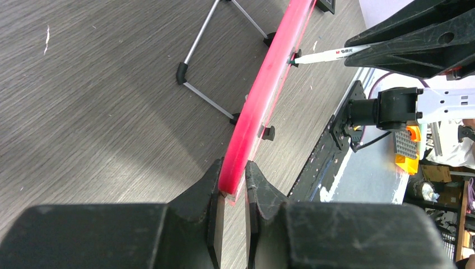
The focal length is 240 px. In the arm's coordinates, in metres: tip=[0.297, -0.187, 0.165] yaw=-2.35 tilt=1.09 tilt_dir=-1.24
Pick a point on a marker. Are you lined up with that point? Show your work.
Marker: pixel (340, 53)
Spot straight below the gripper: (144, 157)
Error right in the picture ≈ 0.129 m
Error up in the picture ≈ 0.102 m
Picture right, in the arm's axes = (cos(yaw), sin(yaw)) = (cos(-2.35), sin(-2.35)) = (-0.703, -0.711)
Picture up, in the arm's axes = (-sin(yaw), cos(yaw)) = (0.711, -0.703)
Move = error right × picture right + error up × picture up = 0.129 × (-0.703, -0.711) + 0.102 × (0.711, -0.703) = (-0.018, -0.163) m
Goal = tip + move = (0.297, -0.187) + (-0.018, -0.163) = (0.279, -0.350) m
Length of the move = √((-0.018)² + (-0.163)²) = 0.164 m
Lined up (within 0.02 m)? 0.164 ≥ 0.02, so no
